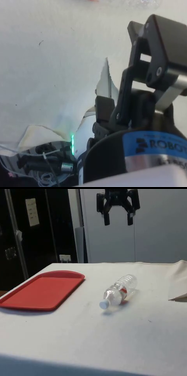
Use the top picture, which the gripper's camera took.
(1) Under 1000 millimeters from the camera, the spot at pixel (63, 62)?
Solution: yep
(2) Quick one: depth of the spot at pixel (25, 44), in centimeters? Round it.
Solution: approximately 53 centimeters
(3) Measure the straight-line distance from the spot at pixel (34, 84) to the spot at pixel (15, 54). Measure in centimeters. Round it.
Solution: approximately 9 centimeters
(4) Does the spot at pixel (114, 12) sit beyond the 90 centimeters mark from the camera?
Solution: nope
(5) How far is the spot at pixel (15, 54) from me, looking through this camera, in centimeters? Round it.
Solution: approximately 55 centimeters
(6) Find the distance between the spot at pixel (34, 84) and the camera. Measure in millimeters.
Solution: approximately 612 millimeters
